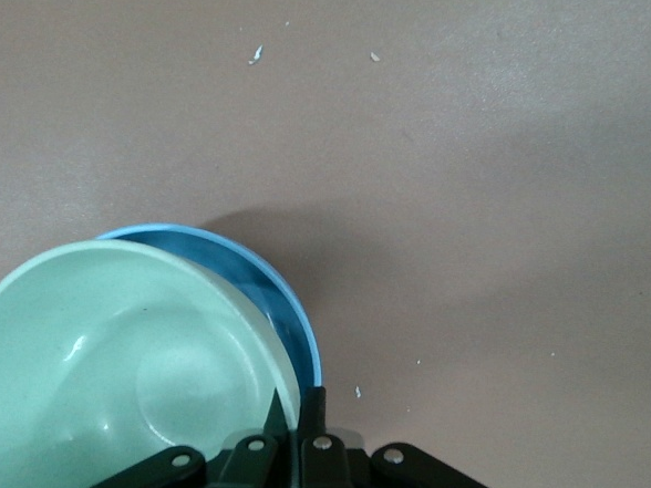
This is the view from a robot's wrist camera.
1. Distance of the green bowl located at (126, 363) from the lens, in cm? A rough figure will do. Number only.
18
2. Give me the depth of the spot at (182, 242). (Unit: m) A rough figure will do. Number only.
0.18
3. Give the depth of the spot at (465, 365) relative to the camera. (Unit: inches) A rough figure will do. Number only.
9
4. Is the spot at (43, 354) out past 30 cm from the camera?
No.
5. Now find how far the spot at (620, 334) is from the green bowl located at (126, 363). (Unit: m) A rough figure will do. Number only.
0.24
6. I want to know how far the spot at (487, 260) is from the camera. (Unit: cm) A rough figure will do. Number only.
22
